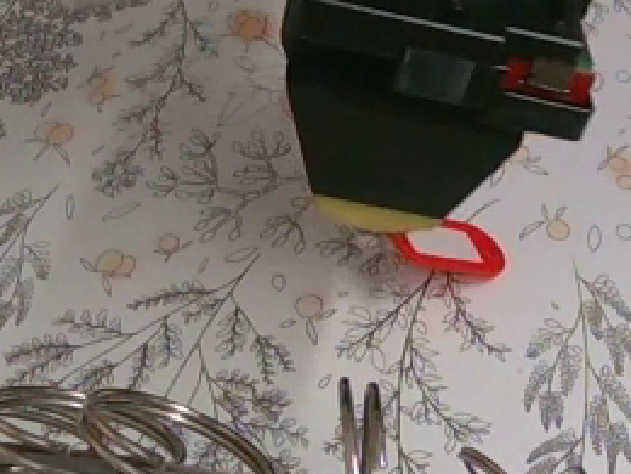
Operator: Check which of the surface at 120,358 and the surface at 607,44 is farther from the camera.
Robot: The surface at 607,44
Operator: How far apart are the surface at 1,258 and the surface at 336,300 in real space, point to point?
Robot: Around 4.5 in
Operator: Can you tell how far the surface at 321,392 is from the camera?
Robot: Around 11.3 in
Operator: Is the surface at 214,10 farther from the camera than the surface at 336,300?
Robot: Yes
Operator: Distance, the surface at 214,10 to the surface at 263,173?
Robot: Around 3.9 in
